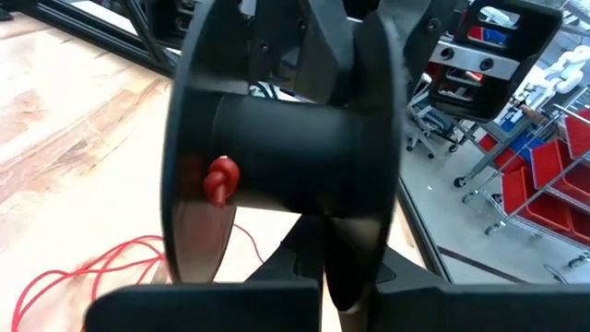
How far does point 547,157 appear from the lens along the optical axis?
2.481 m

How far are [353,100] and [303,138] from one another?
18 millimetres

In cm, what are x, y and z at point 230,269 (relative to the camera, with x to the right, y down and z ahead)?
(-6.6, 10.2, 29.7)

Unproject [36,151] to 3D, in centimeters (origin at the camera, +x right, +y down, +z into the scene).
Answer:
(-26.1, -1.6, 29.6)

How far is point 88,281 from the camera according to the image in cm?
23.1

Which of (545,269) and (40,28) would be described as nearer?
(40,28)

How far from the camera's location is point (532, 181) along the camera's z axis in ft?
8.458

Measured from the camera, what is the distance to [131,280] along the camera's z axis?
246mm

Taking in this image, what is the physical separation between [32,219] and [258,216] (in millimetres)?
216

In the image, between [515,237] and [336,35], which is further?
[515,237]

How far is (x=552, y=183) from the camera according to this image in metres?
2.370

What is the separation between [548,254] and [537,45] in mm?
3714

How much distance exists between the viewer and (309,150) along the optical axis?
7.6 centimetres

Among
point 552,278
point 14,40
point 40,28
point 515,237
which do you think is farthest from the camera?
point 515,237

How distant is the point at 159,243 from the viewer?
0.284 meters

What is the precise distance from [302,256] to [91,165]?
33.1cm

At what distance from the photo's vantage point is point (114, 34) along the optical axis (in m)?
0.532
